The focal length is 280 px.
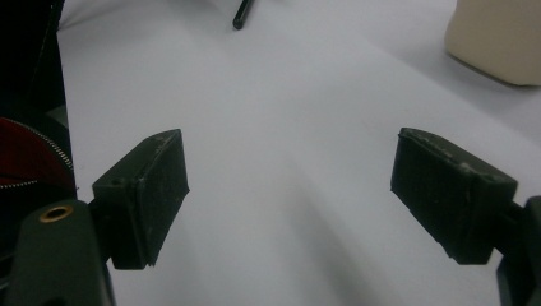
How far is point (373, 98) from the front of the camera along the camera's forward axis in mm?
211

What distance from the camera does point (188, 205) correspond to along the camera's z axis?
7.07 inches

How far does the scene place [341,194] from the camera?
0.167 metres

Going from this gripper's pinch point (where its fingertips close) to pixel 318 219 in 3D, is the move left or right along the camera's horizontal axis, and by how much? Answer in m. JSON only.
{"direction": "right", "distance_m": 0.019}

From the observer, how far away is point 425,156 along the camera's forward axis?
86 millimetres

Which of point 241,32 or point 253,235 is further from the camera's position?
point 241,32

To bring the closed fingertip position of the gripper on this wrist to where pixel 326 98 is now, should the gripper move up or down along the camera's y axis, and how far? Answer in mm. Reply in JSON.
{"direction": "up", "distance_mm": 49}

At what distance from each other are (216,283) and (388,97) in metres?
0.174

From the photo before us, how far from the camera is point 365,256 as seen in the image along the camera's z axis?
0.469ft

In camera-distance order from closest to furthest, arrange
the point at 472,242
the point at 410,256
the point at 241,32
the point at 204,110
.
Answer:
the point at 472,242, the point at 410,256, the point at 204,110, the point at 241,32

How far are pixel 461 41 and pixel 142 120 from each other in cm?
26.3

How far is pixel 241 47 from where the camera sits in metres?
0.284

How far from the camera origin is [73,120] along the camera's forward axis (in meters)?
0.254

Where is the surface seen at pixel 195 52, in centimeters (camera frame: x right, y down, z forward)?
(-7.8, -10.5, 29.1)

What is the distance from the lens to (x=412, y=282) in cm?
13.2

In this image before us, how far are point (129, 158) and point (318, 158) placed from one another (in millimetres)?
129

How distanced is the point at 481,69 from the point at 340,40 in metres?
0.118

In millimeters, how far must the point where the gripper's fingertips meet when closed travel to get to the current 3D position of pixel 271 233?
62

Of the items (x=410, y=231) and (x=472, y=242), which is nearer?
(x=472, y=242)

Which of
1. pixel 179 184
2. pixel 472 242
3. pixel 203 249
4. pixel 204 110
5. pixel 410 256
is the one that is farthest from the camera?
pixel 204 110

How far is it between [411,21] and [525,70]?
0.115 m

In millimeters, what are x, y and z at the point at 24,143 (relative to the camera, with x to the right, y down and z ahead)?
(-189, -7, 212)

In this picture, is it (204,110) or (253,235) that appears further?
(204,110)

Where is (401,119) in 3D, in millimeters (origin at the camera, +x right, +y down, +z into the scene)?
(92, -24, 195)

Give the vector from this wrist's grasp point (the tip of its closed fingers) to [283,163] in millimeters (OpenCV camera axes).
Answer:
(0, 1, 75)

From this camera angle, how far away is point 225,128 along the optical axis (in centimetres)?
21.7

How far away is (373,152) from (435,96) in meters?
0.071
